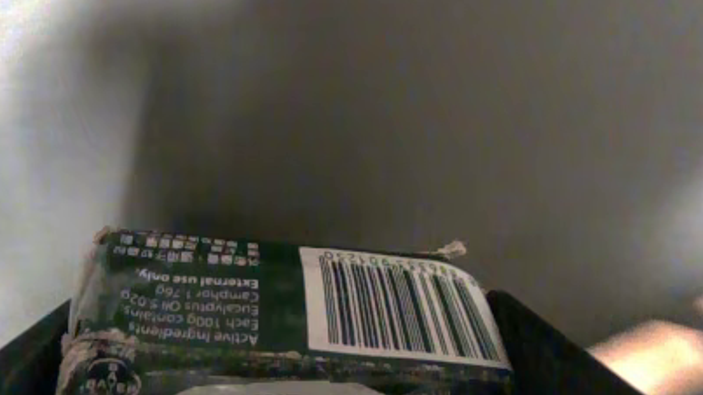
The black barcode at (400,306) — how long is it? No need to be exact.
It comes to about 24 millimeters.
depth of the black barcode at (400,306)
No need to be exact.
It's 73 millimeters away.
